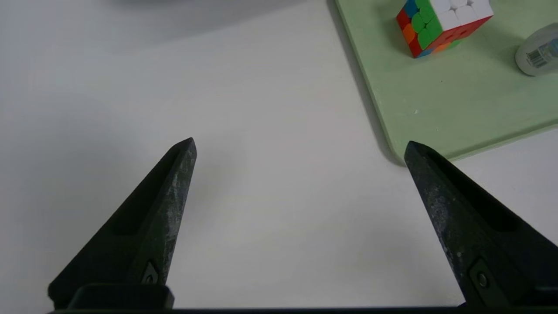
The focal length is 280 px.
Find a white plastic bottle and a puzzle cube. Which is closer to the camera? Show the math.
White plastic bottle: at (537, 51), depth: about 29.4 cm
Puzzle cube: at (437, 22), depth: about 26.4 cm
Comparison: 26.4 < 29.4
Closer to the camera: puzzle cube
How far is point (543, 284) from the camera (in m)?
0.06
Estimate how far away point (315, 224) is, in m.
0.29
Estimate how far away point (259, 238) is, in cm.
28.6
